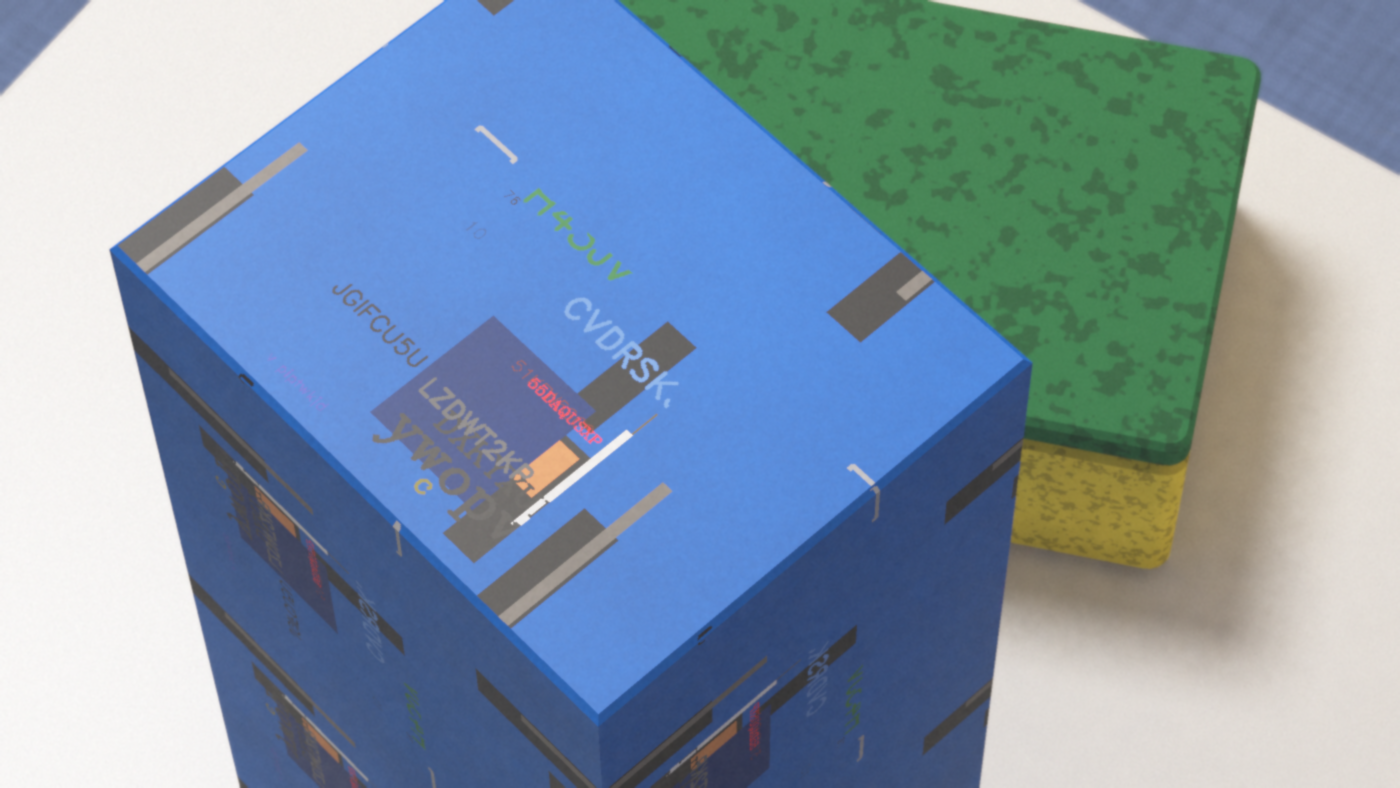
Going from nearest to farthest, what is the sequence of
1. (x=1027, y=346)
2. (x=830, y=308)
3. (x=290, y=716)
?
1. (x=830, y=308)
2. (x=290, y=716)
3. (x=1027, y=346)

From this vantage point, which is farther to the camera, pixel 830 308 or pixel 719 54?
pixel 719 54

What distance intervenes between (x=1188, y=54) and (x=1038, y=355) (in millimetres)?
60

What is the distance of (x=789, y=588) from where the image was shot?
45.1 cm

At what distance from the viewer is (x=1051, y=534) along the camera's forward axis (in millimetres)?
631

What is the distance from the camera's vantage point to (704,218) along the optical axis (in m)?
0.469

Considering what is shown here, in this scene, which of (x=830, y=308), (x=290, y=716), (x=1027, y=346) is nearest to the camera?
(x=830, y=308)

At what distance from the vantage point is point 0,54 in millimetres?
1757

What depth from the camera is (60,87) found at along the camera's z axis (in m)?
0.684

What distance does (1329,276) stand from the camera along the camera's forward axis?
0.663m

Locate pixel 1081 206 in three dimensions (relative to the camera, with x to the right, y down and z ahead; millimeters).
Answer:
(58, -29, 623)

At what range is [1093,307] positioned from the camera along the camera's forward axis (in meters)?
0.614

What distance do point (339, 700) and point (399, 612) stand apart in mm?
50

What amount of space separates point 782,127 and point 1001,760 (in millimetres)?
103

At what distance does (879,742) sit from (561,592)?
0.080 metres

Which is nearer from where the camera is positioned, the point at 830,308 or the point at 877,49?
the point at 830,308

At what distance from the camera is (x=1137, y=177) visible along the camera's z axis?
0.626 meters

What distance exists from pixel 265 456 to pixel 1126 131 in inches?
7.95

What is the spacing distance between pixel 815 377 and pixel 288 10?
10.06 inches

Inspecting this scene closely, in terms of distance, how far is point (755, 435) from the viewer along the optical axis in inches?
17.88

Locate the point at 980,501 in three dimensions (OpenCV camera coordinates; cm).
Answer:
(3.3, 1.3, 47.8)

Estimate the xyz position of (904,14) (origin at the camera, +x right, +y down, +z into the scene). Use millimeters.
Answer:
(32, -60, 642)
